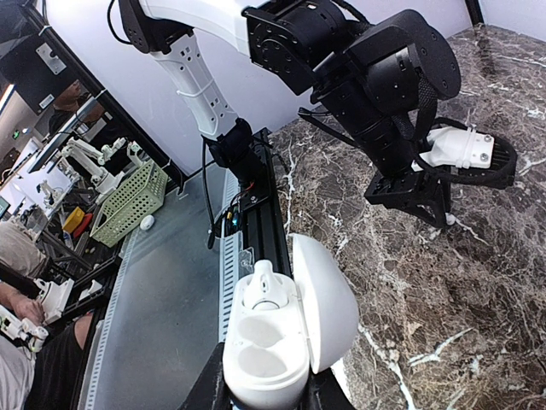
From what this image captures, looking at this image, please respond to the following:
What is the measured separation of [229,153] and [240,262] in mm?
201

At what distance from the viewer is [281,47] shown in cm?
20.5

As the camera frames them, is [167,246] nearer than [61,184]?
Yes

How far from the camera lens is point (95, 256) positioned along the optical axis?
3167mm

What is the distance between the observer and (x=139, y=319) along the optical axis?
52.2cm

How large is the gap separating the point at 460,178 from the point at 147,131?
76.1cm

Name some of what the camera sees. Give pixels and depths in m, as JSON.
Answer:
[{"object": "charging case", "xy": [259, 363], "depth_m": 0.069}]

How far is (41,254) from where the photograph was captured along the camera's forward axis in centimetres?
211.3

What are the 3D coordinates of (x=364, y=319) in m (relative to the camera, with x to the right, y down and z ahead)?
(0.111, 0.126, 0.295)

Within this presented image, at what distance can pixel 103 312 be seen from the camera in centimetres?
63.1

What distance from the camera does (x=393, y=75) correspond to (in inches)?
6.84

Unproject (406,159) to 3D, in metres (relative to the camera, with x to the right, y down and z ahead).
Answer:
(0.131, -0.043, 0.247)

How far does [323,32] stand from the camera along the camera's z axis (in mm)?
203

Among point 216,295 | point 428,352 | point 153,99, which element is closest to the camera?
point 428,352

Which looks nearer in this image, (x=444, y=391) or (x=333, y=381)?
(x=333, y=381)

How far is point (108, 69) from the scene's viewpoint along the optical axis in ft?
2.075

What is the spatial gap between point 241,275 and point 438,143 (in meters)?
0.337

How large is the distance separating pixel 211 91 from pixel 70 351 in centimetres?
78.8
